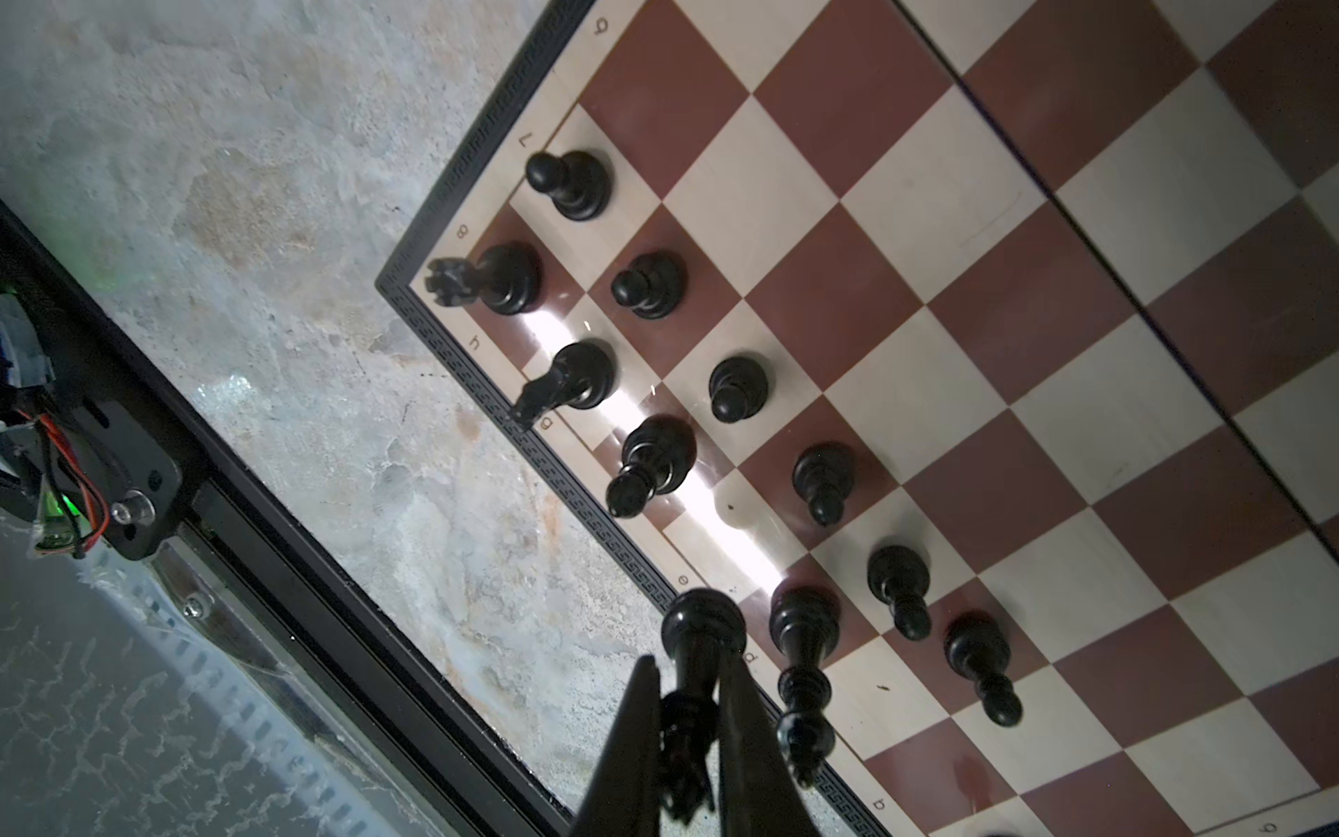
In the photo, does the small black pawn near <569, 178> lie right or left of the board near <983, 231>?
Left.
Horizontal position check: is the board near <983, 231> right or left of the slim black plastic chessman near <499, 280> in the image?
Right.
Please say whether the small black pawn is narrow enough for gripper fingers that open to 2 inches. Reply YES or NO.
YES.
